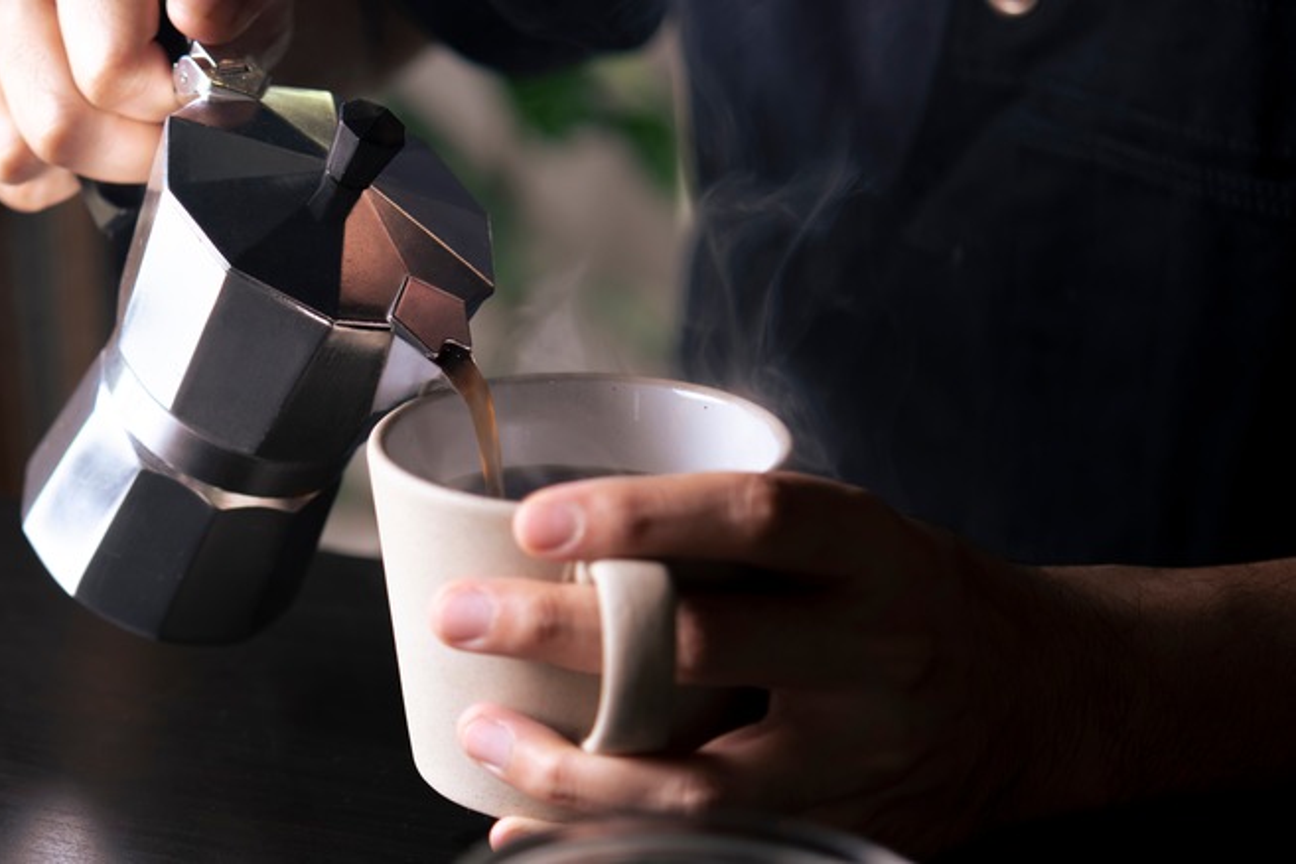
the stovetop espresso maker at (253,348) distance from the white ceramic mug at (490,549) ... 96 millimeters
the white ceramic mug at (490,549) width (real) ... 77 millimeters
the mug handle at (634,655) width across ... 16 millimeters
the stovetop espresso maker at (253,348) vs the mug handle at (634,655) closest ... the mug handle
